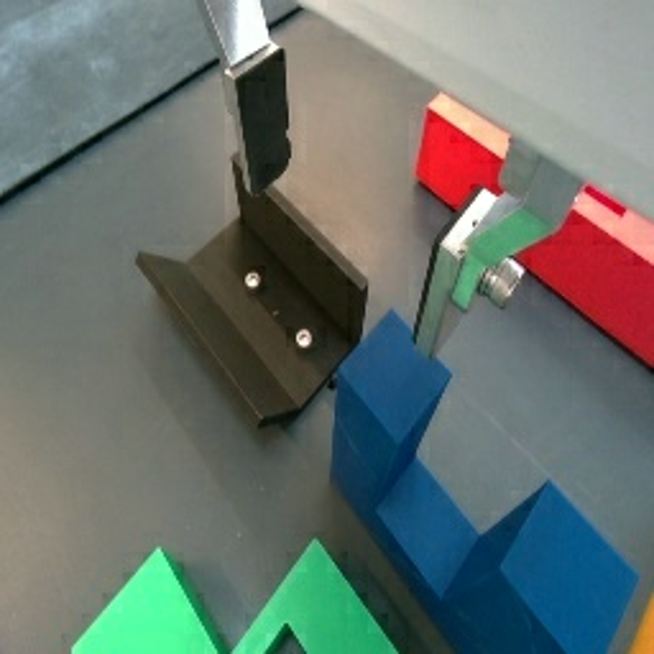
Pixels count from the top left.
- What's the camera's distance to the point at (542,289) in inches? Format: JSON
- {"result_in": 11.2}
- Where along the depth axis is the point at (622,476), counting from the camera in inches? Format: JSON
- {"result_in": 9.1}
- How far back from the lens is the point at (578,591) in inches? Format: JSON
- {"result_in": 4.6}
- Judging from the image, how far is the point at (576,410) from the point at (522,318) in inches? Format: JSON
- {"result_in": 2.2}
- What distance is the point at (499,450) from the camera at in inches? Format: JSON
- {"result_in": 9.3}
